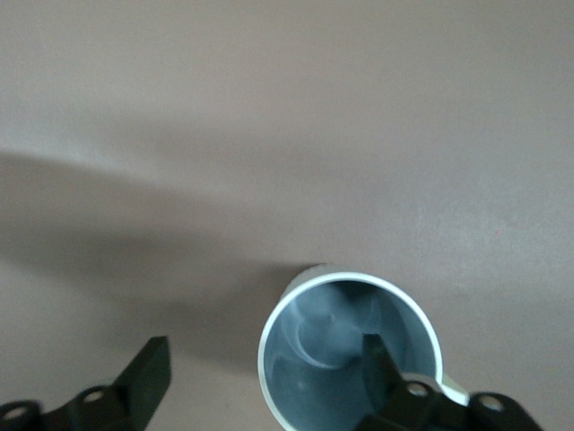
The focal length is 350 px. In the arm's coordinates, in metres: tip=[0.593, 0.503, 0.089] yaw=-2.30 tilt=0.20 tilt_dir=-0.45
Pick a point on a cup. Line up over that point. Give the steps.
Cup: pixel (342, 359)
Going straight down, the gripper lands at: (270, 333)
Offset right in the image ≈ 0.042 m
Offset up in the image ≈ -0.032 m
Image right, in the arm's axes = (cos(yaw), sin(yaw)) = (cos(-2.30), sin(-2.30)) = (-0.666, -0.746)
Image up, in the arm's axes = (-sin(yaw), cos(yaw)) = (0.746, -0.666)
Move = offset right * image right + offset up * image up = 0.042 * (-0.666, -0.746) + (-0.032) * (0.746, -0.666) = (-0.052, -0.010) m
New position = tip + move = (0.593, 0.503) + (-0.052, -0.010) = (0.541, 0.493) m
Length of the move = sqrt((-0.052)^2 + (-0.010)^2) = 0.053 m
Lined up to begin with (within 0.02 m)? 0.053 >= 0.02, so no
